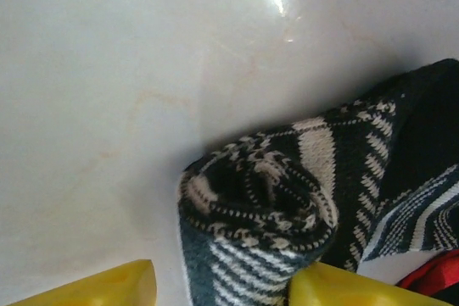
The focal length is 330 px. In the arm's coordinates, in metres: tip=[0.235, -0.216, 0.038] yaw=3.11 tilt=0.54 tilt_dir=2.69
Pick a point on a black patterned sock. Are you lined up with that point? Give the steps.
Black patterned sock: at (382, 150)
Going straight down, the gripper lands at: (221, 276)
Offset right in the picture ≈ 0.054 m
Offset up in the picture ≈ 0.024 m
Picture right, in the arm's axes = (cos(yaw), sin(yaw)) = (cos(3.11), sin(3.11)) = (-1.000, 0.032)
Picture up, in the arm's axes = (-sin(yaw), cos(yaw)) = (-0.032, -1.000)
Move = offset right * picture right + offset up * picture up = 0.054 * (-1.000, 0.032) + 0.024 * (-0.032, -1.000) = (-0.055, -0.022) m
Goal = tip + move = (0.235, -0.216) + (-0.055, -0.022) = (0.180, -0.238) m
Length of the move = sqrt((-0.055)^2 + (-0.022)^2) = 0.059 m
Lined up (within 0.02 m)? 0.059 >= 0.02, so no
